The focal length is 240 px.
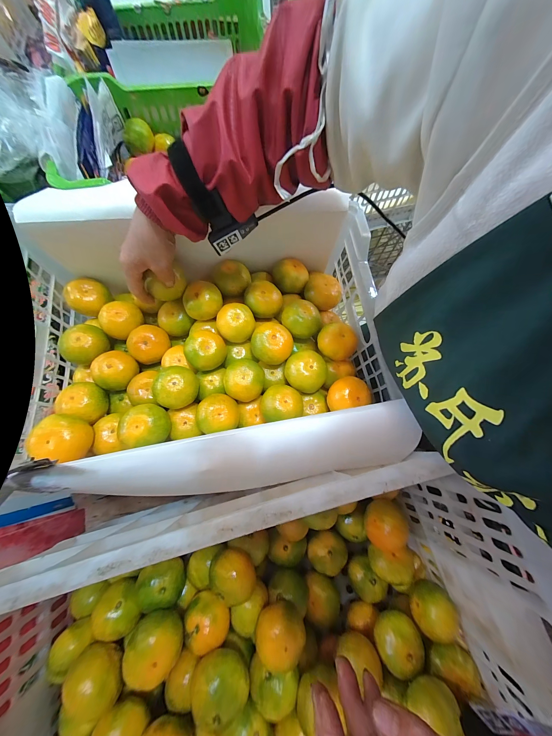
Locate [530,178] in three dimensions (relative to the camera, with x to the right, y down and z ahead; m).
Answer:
(0.133, -0.099, 0.126)

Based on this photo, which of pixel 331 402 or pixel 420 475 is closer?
pixel 420 475

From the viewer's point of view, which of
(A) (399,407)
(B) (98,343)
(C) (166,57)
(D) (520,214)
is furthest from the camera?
(C) (166,57)

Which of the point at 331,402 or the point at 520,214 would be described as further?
the point at 331,402

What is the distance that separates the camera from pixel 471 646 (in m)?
0.34

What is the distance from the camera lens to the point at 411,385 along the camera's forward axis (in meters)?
0.22

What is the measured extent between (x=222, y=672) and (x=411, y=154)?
571mm

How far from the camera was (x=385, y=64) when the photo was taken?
0.16 m

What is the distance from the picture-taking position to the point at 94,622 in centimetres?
33.6

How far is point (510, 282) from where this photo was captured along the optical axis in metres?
0.15

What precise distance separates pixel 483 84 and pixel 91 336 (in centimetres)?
49.3

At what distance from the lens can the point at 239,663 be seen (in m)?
0.31

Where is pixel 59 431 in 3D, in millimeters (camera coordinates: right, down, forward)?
(-283, 83, 315)

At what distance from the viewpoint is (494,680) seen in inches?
12.40

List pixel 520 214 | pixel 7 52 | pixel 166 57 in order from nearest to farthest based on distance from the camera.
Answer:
pixel 520 214 → pixel 166 57 → pixel 7 52

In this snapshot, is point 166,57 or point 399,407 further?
point 166,57

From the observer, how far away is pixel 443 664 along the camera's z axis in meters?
0.34

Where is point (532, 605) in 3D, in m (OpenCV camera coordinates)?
(0.250, 0.231, 0.235)

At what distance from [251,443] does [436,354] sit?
0.19 meters

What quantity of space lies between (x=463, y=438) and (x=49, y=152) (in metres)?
0.68

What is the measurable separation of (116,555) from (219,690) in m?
0.26

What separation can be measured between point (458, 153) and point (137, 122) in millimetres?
702

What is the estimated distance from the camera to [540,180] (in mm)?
123
